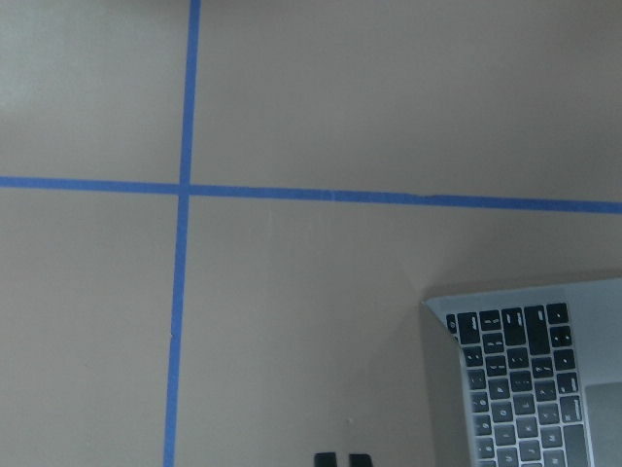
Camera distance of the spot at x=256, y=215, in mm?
406 millimetres
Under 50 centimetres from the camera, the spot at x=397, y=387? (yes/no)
yes
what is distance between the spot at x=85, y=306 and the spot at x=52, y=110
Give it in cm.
18.7 centimetres
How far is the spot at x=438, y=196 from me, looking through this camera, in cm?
39.7 centimetres
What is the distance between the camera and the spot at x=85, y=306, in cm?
41.1 centimetres
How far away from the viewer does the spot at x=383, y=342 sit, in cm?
39.3 centimetres
